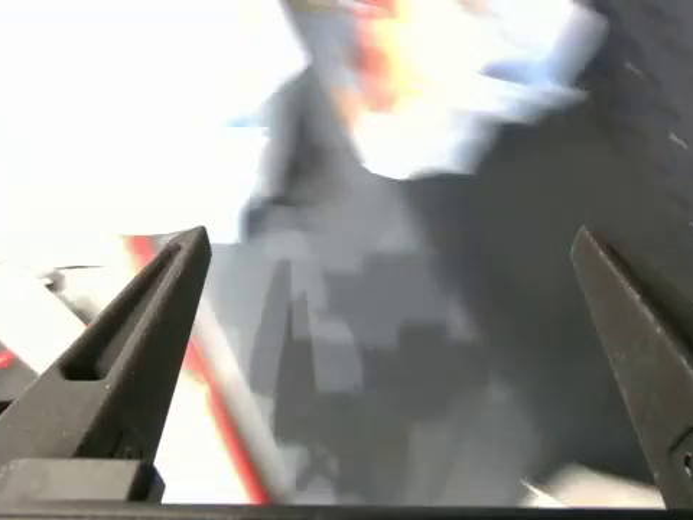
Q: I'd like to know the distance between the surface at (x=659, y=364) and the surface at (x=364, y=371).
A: In the real scene, the surface at (x=659, y=364) and the surface at (x=364, y=371) are separated by 168 millimetres, point to point.
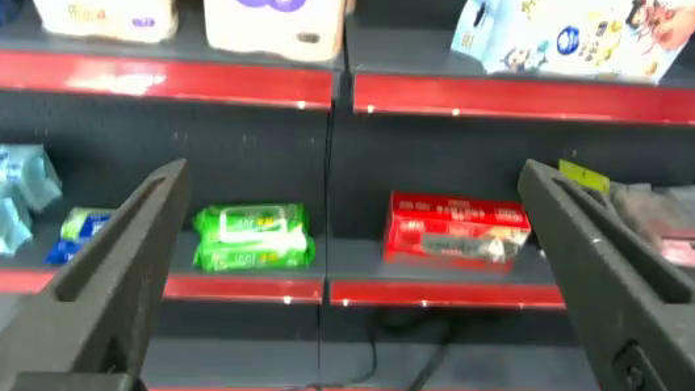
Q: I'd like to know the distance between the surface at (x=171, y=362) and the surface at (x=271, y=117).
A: In the real scene, the surface at (x=171, y=362) and the surface at (x=271, y=117) are separated by 562 millimetres, point to point.
